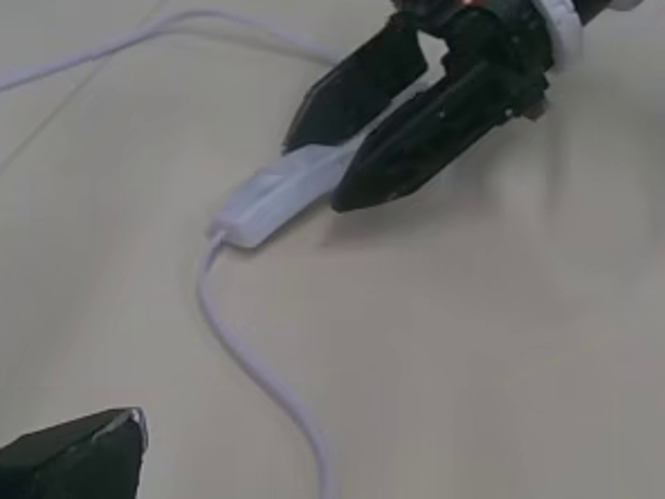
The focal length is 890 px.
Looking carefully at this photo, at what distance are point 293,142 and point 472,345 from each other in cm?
11.9

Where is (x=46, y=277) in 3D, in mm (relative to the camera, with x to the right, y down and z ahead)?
(-107, 11, 339)

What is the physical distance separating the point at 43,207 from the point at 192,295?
8.4 centimetres

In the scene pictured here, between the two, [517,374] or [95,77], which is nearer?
[517,374]

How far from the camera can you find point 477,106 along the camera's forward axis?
0.325 metres

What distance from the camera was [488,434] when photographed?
0.913 feet

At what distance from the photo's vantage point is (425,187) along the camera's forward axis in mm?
380

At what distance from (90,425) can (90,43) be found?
0.420 m

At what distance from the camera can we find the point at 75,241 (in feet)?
1.166

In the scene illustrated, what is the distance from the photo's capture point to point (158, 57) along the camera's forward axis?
46.7 cm

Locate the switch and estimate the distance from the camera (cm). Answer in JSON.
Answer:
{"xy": [266, 205], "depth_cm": 34.4}

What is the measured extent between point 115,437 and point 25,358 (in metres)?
0.231

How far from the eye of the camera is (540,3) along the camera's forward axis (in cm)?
31.5

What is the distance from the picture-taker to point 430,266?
343mm

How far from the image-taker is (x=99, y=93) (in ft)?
1.445

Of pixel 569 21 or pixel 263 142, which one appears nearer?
pixel 569 21

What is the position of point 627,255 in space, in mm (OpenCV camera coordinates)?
(118, 2, 349)
